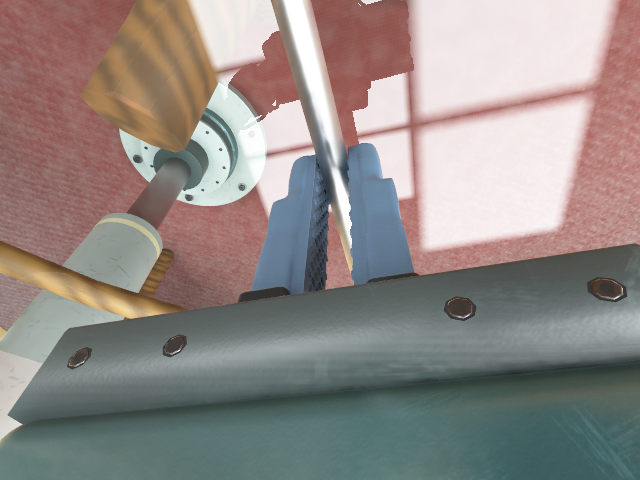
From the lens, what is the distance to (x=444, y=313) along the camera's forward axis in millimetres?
58

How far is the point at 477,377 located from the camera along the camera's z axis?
5.2 centimetres

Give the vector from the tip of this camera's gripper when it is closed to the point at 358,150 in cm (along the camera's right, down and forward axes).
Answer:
(0.7, -0.5, -1.4)

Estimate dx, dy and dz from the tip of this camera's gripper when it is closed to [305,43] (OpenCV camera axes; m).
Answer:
(-0.012, -0.031, -0.040)

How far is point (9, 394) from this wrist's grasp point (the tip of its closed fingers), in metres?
0.463

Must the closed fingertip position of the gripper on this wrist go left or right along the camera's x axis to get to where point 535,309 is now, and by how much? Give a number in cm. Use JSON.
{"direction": "right", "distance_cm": 2.5}

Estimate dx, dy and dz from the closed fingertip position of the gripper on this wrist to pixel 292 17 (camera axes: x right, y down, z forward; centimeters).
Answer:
(-1.5, -3.6, -4.4)

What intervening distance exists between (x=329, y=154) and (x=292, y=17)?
0.044 metres

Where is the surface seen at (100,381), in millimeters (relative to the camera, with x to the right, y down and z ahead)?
(-39, 25, 66)

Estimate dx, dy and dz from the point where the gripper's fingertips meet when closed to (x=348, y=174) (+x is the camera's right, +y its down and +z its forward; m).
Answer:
(0.003, 0.005, -0.020)

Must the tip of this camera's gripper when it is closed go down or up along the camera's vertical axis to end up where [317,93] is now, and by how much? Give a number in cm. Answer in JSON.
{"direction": "up", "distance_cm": 2.0}

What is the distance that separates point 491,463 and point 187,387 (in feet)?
0.147

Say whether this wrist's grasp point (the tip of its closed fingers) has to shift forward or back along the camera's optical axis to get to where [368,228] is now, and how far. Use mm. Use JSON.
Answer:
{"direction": "back", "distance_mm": 51}

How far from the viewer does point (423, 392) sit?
0.163 feet

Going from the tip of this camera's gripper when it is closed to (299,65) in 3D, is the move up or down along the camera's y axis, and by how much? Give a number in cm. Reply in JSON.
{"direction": "up", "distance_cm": 2.6}

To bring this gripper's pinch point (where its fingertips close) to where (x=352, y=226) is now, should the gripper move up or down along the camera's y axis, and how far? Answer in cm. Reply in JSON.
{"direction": "down", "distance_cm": 2.4}

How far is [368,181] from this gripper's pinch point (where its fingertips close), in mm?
35

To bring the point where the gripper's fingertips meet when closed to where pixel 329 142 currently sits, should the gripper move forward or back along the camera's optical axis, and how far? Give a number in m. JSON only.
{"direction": "back", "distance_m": 0.020}

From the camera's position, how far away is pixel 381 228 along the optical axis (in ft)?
0.322
